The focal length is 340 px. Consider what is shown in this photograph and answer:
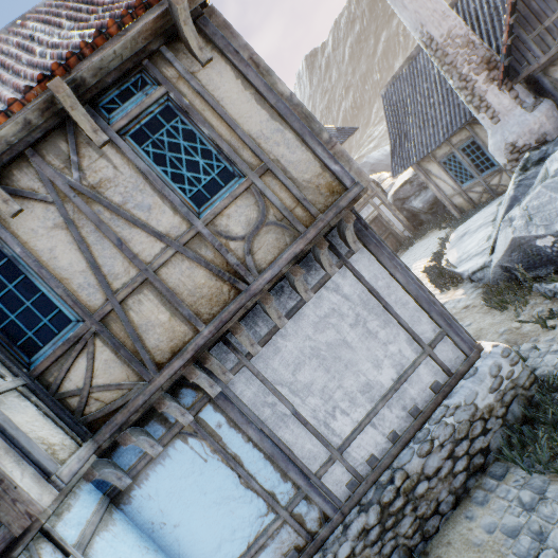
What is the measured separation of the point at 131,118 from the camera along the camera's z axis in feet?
12.8

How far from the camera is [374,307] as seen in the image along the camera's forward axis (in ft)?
16.2

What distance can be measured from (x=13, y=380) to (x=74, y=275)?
3.89ft

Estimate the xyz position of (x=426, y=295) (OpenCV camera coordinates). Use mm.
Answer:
(2152, 266, 5124)

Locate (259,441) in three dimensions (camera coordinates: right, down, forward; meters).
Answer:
(-0.26, 2.13, 4.30)

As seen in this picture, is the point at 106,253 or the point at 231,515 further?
the point at 231,515

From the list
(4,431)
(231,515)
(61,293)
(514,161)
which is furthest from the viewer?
(514,161)

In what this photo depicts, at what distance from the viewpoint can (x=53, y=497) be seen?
243cm

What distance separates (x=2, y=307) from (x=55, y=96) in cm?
225

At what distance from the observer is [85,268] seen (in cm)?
362

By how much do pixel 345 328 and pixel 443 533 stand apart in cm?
295

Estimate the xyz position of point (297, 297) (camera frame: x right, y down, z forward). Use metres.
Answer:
(0.24, 0.26, 4.70)

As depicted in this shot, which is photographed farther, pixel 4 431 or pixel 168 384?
pixel 168 384

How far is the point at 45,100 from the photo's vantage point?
3.43 metres

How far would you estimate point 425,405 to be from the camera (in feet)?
16.1

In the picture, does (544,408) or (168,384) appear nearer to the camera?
(168,384)

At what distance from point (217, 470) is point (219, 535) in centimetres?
80

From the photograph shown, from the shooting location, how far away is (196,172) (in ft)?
13.2

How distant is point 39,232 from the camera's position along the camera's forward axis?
11.7 ft

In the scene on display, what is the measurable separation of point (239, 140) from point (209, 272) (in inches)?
65.4

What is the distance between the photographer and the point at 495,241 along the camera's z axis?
836 centimetres

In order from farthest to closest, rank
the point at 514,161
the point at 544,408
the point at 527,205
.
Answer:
the point at 514,161 → the point at 527,205 → the point at 544,408

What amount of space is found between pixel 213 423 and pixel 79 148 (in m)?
3.63
